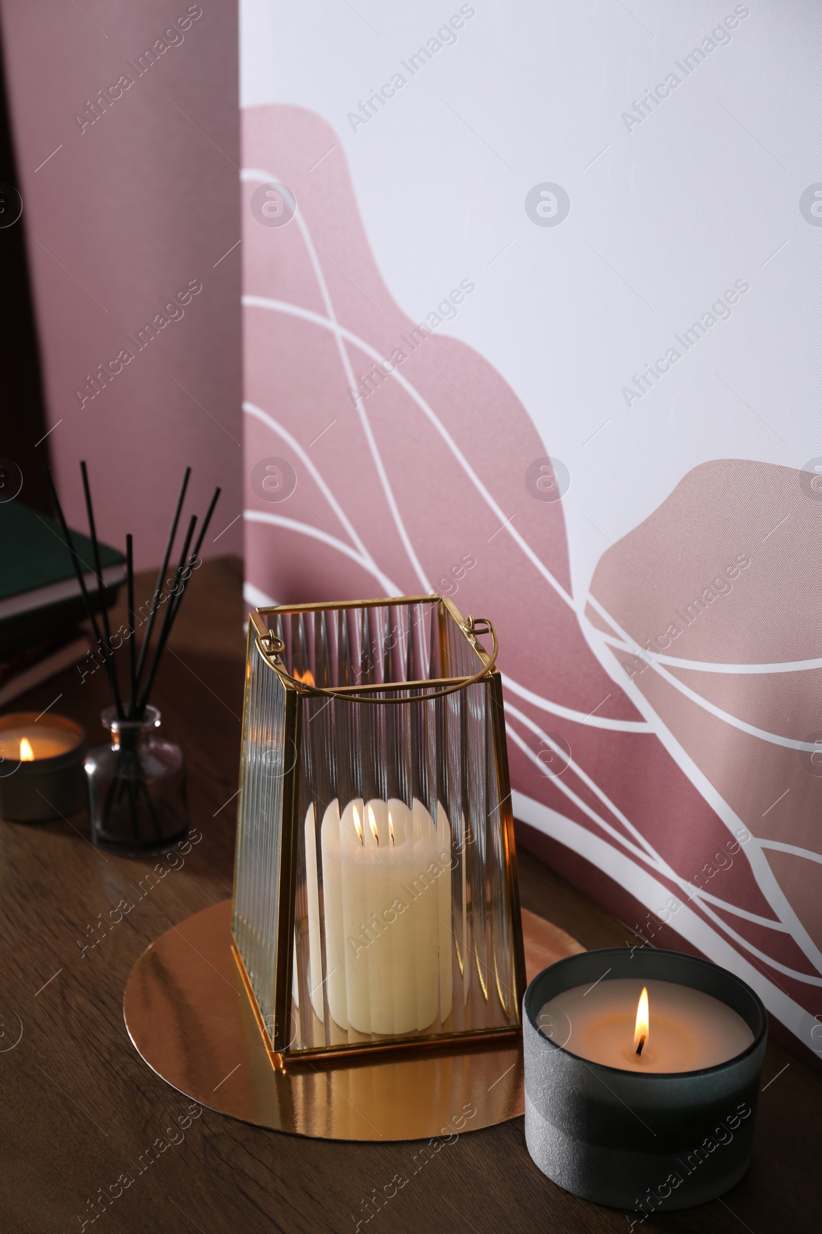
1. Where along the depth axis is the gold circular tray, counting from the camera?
The depth at the gold circular tray is 80.8 cm.
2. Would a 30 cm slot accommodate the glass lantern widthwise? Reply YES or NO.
YES
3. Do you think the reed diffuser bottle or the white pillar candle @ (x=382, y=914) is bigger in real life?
In actual size, the bigger of the white pillar candle @ (x=382, y=914) and the reed diffuser bottle is the reed diffuser bottle.
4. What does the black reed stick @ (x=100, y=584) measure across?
Width-wise, the black reed stick @ (x=100, y=584) comes in at 0.3 cm.
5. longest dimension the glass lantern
Physically, the glass lantern is about 21.8 cm in length.
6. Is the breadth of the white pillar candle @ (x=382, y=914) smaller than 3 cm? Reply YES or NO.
NO
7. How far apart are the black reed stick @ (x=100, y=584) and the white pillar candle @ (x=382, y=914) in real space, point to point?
A straight line from the black reed stick @ (x=100, y=584) to the white pillar candle @ (x=382, y=914) would be 31.6 cm long.
